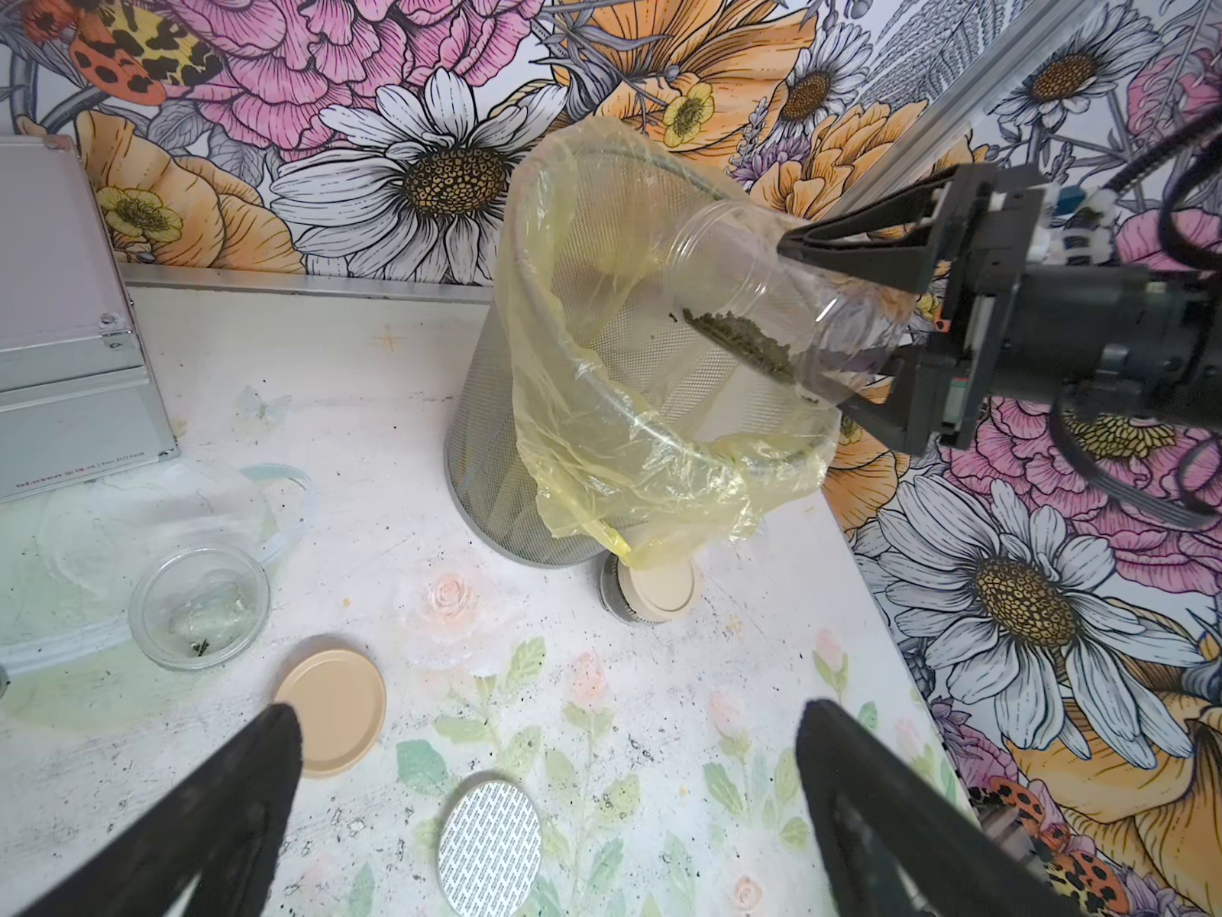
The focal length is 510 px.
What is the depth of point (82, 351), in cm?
29.8
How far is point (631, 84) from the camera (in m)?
0.501
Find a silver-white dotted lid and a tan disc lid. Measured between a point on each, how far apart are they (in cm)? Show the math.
Silver-white dotted lid: at (489, 861), depth ≈ 38.5 cm
Tan disc lid: at (331, 689), depth ≈ 38.8 cm
Offset across the image ≈ 16.9 cm
Depth offset = 38.8 - 38.5 = 0.3 cm
Total distance = √(offset across the image² + depth offset²) = √(16.9² + 0.3²) = 16.9 cm
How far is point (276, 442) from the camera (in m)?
0.464
